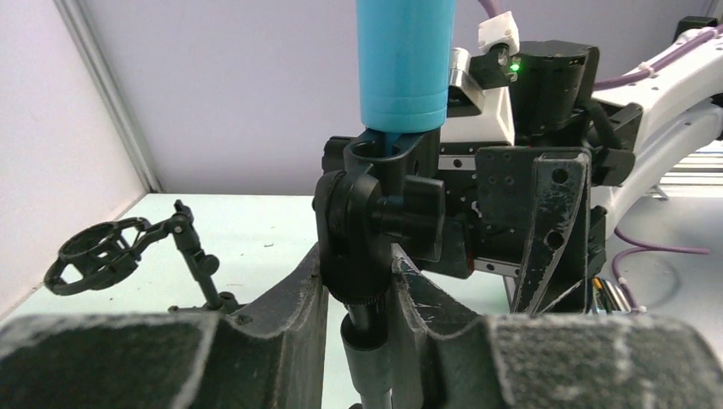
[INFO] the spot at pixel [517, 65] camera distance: 23.7 cm
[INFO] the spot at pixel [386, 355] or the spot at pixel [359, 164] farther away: The spot at pixel [386, 355]
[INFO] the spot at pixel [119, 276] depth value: 33.9 cm
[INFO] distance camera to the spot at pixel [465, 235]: 25.2 cm
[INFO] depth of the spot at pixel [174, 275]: 57.1 cm
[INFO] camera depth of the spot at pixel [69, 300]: 54.3 cm
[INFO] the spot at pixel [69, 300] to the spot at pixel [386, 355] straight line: 60.9 cm
